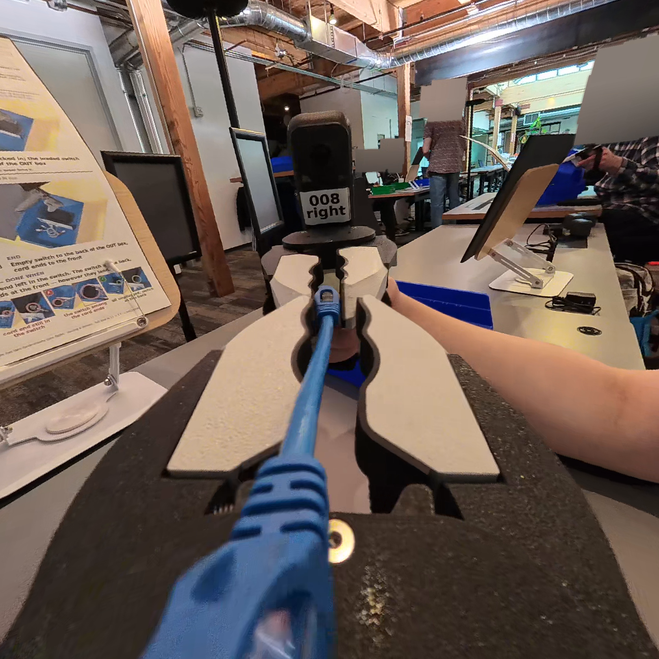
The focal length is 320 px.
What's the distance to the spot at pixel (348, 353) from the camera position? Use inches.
10.2 inches
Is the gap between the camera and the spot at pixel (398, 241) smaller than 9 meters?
Yes
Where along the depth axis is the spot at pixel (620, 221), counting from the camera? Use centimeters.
160.9 centimeters
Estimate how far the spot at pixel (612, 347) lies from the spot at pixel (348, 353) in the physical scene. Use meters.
0.504 meters
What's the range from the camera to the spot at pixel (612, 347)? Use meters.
0.500 meters
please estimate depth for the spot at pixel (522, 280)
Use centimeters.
89.0 centimeters
